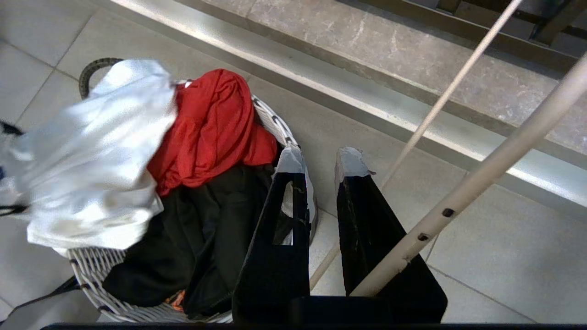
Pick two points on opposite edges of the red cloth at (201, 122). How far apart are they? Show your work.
Real size ≈ 12.7 cm
Opposite edges: (189, 85), (218, 174)
Size in pixels = √((218 − 189)² + (174 − 85)²) = 94 px
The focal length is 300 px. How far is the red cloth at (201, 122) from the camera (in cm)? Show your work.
Distance from the camera = focal length × real size ÷ size in pixels = 300 × 12.7 ÷ 94 = 40.5 cm
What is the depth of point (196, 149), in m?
0.389
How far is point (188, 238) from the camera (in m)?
0.406
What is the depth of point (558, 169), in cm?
50.8
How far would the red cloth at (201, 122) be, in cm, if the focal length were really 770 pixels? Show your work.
Distance from the camera = focal length × real size ÷ size in pixels = 770 × 12.7 ÷ 94 = 104.0 cm
